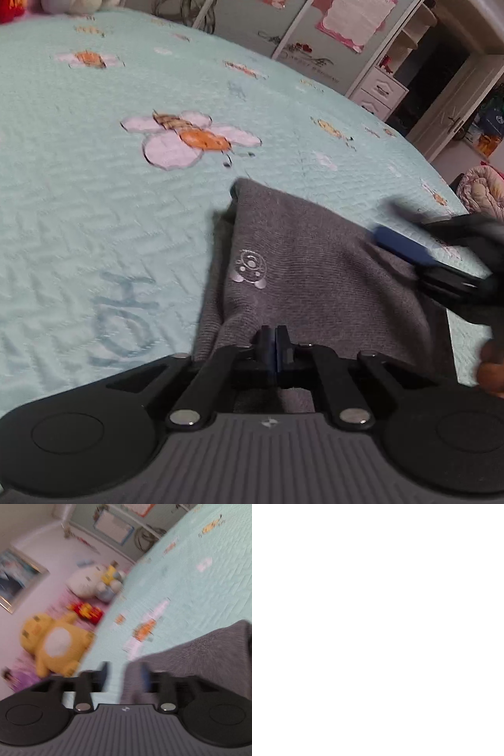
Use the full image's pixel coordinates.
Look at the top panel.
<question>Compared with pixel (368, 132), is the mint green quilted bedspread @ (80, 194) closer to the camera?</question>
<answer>Yes</answer>
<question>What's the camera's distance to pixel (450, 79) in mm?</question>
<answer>2375 mm</answer>
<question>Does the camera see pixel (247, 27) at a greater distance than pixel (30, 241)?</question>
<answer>Yes</answer>
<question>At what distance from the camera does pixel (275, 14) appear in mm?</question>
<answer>1635 mm</answer>
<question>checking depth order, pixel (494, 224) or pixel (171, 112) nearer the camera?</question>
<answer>Pixel (494, 224)</answer>
